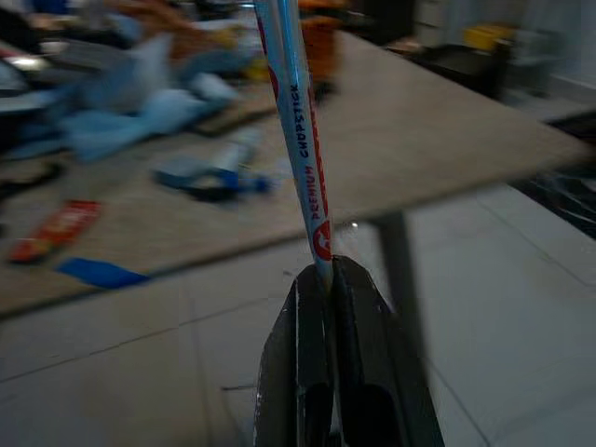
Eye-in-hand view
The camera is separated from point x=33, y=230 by 27.2 cm.
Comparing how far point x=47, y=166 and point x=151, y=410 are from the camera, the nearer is point x=47, y=166.
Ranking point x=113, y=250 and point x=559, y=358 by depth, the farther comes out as point x=559, y=358.
